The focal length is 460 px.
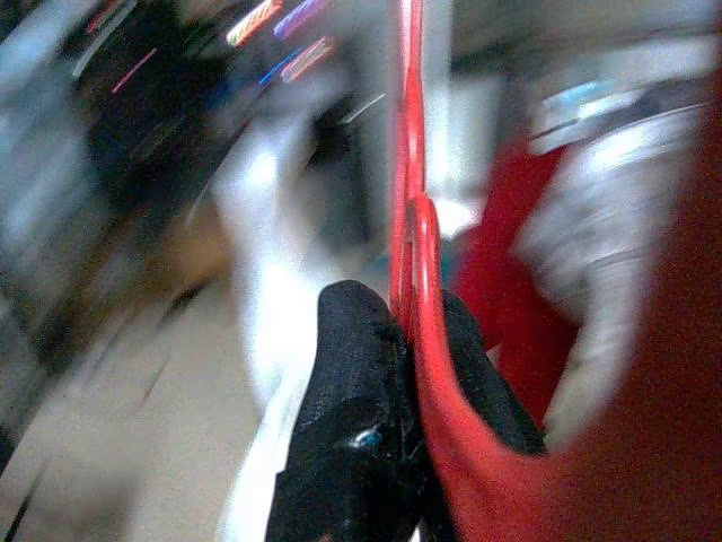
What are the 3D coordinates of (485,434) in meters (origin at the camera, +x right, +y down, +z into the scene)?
(0.019, 0.026, 0.071)

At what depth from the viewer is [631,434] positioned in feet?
0.296

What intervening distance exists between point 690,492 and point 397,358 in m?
0.053

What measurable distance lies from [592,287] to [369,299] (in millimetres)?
551

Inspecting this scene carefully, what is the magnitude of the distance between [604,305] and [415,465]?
0.521m

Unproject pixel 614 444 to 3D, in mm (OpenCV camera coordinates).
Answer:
(49, 35, 88)

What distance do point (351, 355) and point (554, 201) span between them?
1.852 feet

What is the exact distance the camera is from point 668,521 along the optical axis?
0.229 ft

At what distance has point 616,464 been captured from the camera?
0.272 feet

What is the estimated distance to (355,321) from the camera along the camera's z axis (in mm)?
76

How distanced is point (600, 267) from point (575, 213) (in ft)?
0.222

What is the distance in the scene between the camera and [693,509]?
0.072 meters

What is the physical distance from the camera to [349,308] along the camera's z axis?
0.263 feet

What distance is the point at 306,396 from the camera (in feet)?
0.223

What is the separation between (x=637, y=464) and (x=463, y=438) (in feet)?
0.124

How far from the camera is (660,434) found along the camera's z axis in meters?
0.089

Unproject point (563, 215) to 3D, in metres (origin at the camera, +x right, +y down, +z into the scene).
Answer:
(0.247, -0.062, 0.560)

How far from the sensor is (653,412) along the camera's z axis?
3.71 inches
